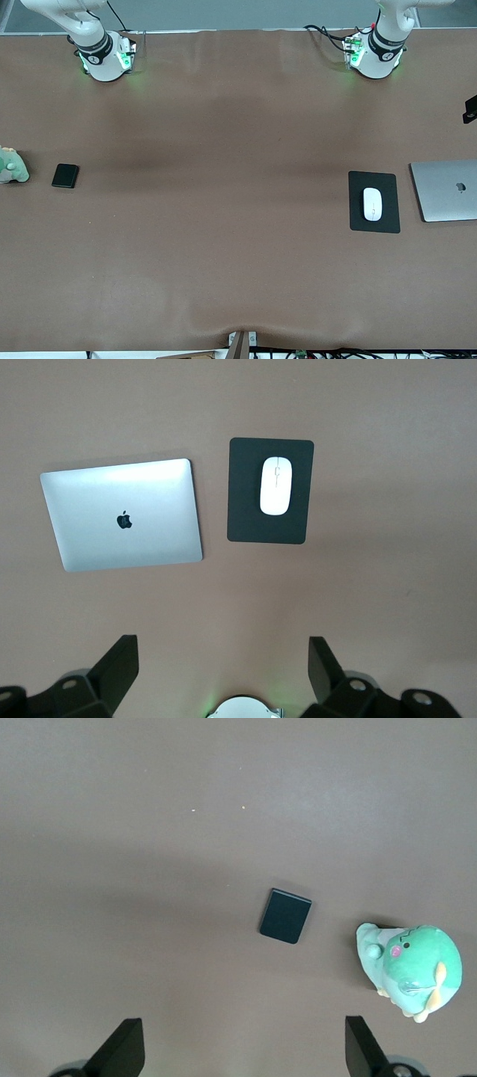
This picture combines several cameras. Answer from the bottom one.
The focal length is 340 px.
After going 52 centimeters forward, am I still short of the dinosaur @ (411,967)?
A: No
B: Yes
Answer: A
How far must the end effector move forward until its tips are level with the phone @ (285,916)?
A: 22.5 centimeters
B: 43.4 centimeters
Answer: B
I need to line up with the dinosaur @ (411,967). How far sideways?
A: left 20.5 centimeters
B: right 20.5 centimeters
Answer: B
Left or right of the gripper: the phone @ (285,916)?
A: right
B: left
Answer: A
